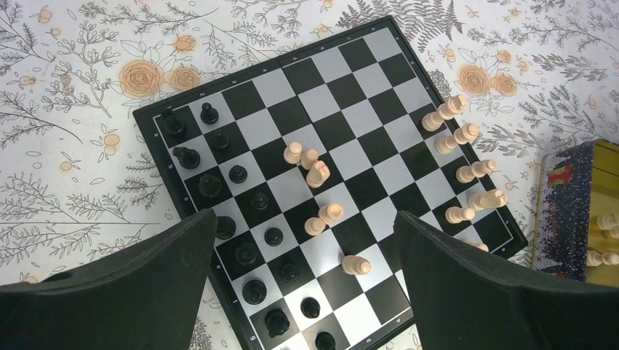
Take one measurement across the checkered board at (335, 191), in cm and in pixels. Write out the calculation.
Real size ≈ 27.7 cm
Edge pixels: (273, 59), (401, 330)
Apparent size = √((401 − 273)² + (330 − 59)²) = 300 px
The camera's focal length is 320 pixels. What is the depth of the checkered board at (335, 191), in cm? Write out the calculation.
Distance from the camera = focal length × real size / apparent size = 320 × 27.7 / 300 = 29.5 cm
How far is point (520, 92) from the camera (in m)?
0.370
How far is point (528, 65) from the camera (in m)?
0.380
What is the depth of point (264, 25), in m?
0.332
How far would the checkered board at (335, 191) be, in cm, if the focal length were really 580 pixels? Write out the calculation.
Distance from the camera = focal length × real size / apparent size = 580 × 27.7 / 300 = 53.6 cm
